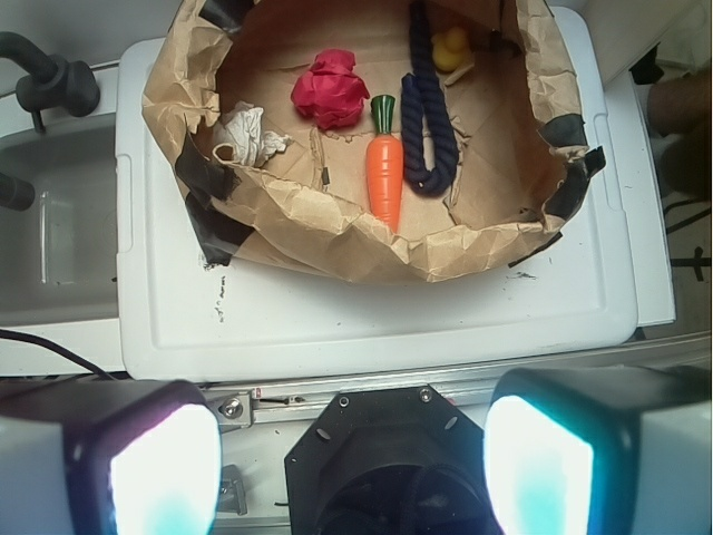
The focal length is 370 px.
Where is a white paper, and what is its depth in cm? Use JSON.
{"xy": [248, 136], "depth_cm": 25.7}
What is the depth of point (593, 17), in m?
0.29
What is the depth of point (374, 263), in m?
0.18
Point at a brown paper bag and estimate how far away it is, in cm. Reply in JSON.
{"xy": [335, 230], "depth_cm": 17.8}
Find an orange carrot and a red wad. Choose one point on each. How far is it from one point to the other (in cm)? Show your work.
Orange carrot: at (384, 178), depth: about 27.5 cm
Red wad: at (330, 87), depth: about 25.8 cm
Offset in the image plane: about 7.4 cm
Depth offset = 27.5 - 25.8 = 1.7 cm
Distance = sqrt(offset in the image plane^2 + depth offset^2) = sqrt(7.4^2 + 1.7^2) = 7.6 cm
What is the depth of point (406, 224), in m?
0.29
